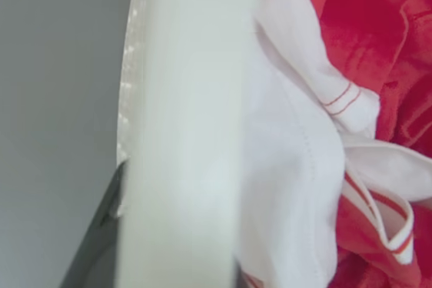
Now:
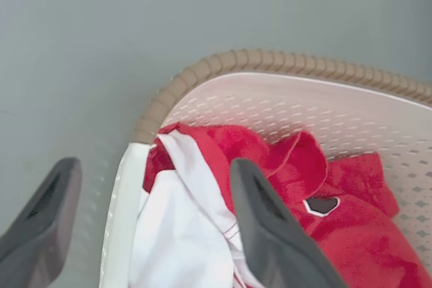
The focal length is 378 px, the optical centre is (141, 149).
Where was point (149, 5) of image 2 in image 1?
out of view
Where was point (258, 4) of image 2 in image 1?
out of view
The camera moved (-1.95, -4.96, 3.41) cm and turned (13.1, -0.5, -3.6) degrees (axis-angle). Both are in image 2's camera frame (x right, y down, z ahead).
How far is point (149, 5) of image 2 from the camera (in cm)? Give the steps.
In image 1: out of view, so can't triangulate
Estimated depth ≈ 32.3 cm
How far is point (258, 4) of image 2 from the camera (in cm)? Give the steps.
In image 1: out of view, so can't triangulate
Estimated depth ≈ 35.6 cm
